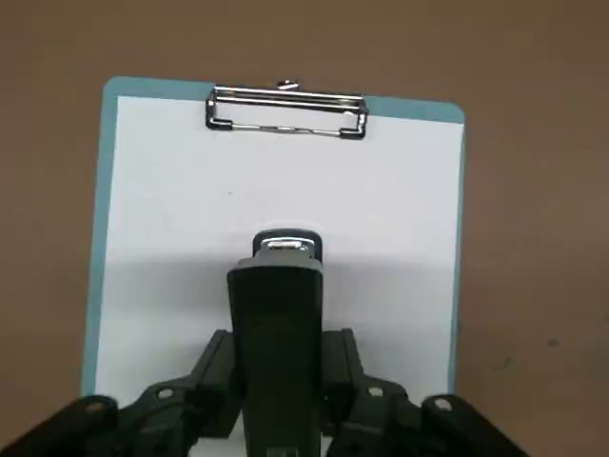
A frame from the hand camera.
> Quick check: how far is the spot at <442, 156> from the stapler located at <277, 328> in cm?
16.5cm.
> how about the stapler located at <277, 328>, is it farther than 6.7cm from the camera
Yes.
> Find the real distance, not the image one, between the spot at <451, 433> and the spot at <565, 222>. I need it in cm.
20.7cm.
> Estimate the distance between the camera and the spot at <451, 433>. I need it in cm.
8.5cm.
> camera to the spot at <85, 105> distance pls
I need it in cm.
21.9cm.
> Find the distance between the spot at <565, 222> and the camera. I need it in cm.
23.4cm.
